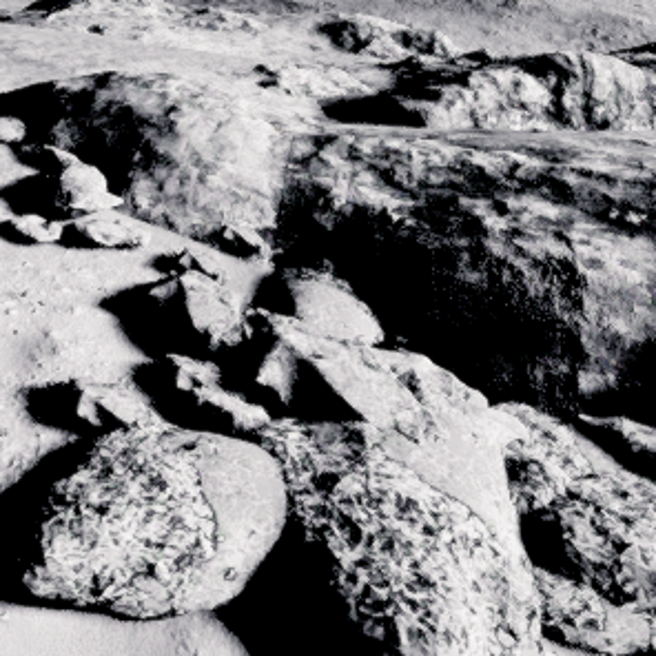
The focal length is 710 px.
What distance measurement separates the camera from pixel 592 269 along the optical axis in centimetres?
787

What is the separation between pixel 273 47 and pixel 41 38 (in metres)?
12.6

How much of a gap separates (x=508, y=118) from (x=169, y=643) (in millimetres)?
17977

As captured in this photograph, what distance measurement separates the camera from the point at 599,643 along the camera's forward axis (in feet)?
15.3

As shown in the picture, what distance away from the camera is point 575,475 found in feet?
20.0

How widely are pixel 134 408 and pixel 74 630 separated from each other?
1.67m

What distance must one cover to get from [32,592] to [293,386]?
260 centimetres

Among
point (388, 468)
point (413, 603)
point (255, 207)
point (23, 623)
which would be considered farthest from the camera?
point (255, 207)

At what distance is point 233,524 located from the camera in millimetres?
4080

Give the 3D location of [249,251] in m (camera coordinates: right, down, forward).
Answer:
(-0.97, -0.91, 8.37)

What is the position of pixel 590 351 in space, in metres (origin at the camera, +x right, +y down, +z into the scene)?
(2.46, 0.22, 7.30)

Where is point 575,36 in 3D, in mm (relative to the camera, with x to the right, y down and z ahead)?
(13931, -16941, 43905)

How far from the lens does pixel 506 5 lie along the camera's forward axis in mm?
49372

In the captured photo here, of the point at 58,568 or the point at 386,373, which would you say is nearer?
the point at 58,568

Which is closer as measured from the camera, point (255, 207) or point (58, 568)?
point (58, 568)

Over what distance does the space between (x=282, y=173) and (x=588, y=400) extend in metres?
4.70

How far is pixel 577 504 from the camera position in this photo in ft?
17.7

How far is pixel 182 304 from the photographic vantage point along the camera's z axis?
6108 mm

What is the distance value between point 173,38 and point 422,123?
45.2ft

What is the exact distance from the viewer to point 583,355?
7279mm

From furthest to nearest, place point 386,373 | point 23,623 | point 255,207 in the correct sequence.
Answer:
point 255,207 > point 386,373 > point 23,623

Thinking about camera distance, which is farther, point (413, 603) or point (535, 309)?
point (535, 309)

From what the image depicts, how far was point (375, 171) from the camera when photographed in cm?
984
